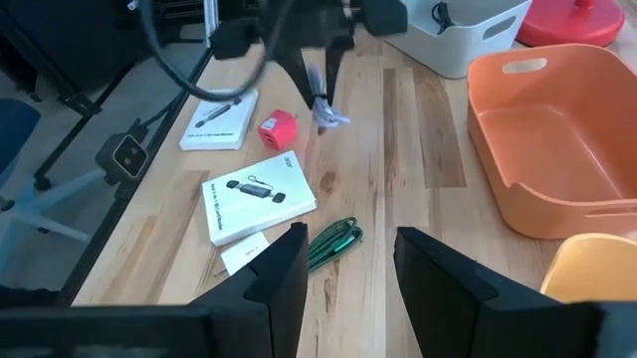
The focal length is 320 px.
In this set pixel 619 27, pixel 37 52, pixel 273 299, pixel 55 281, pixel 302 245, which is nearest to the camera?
pixel 273 299

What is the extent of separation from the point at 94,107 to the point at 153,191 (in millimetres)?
2159

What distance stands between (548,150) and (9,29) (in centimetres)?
254.2

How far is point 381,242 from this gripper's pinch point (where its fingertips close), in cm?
22.2

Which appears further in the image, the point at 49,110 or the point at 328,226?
the point at 49,110

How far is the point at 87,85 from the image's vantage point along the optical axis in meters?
2.148

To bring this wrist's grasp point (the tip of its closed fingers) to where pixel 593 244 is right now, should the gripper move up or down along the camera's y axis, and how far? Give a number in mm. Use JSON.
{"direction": "down", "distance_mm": 25}

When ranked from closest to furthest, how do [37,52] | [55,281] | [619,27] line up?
1. [619,27]
2. [55,281]
3. [37,52]

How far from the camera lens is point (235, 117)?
45.3 centimetres

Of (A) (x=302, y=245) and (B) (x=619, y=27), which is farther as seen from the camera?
(B) (x=619, y=27)

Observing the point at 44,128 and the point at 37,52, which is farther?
the point at 44,128

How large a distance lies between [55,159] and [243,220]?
2068 millimetres

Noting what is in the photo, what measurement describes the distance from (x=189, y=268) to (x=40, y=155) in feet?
7.047

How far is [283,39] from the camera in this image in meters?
0.282

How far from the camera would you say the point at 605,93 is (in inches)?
13.16

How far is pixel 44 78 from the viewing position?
78.57 inches

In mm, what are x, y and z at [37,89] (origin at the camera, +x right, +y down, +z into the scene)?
(-2008, -638, 2228)

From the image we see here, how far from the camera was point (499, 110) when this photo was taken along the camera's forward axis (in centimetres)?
40.1

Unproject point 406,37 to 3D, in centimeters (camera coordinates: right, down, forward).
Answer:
(12.4, -22.0, 49.3)

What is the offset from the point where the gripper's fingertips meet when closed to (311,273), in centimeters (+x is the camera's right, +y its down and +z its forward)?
(-2.4, 7.2, 20.2)

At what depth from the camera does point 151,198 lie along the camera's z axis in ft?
1.315

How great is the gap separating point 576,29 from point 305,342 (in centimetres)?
54.7

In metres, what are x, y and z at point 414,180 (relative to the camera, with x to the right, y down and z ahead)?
(0.100, 0.000, 0.363)

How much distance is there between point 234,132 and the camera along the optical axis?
434 millimetres

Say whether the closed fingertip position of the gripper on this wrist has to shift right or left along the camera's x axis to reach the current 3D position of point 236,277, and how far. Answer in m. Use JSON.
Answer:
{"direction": "left", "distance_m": 0.029}

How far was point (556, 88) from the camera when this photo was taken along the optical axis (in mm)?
376

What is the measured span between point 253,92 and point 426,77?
260 millimetres
